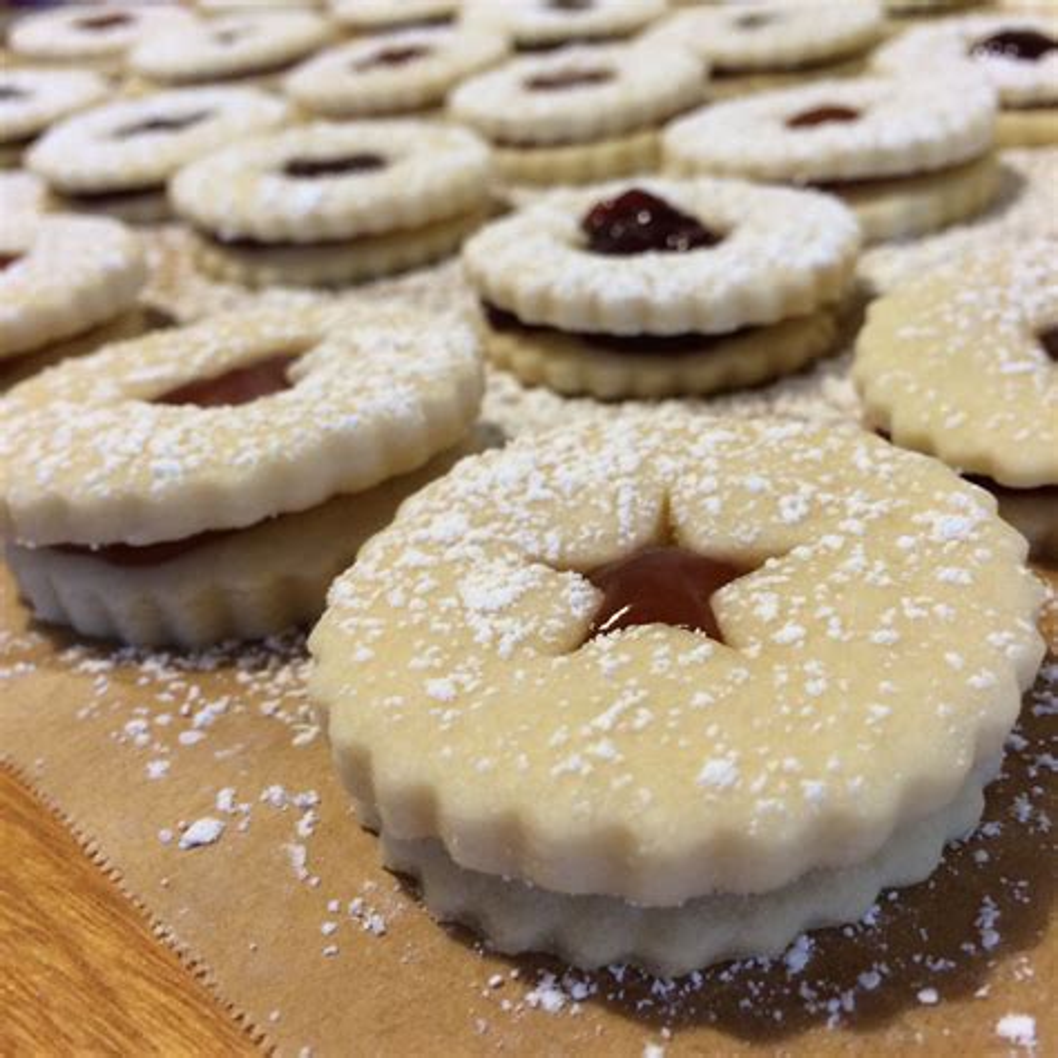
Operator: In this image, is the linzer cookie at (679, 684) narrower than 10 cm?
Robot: Yes
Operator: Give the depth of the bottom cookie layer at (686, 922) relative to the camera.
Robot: 17 cm
